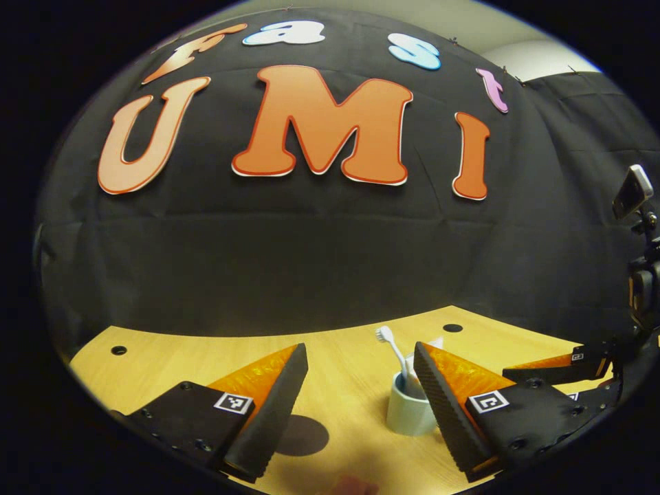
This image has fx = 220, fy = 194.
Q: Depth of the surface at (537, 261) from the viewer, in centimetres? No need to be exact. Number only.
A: 56
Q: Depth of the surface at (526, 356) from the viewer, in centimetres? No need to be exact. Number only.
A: 30
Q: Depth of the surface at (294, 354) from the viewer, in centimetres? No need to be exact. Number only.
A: 13
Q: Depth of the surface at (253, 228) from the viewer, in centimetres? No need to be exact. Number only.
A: 42
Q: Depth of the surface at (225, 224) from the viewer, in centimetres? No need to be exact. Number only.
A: 40
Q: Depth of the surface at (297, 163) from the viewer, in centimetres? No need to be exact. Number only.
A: 41
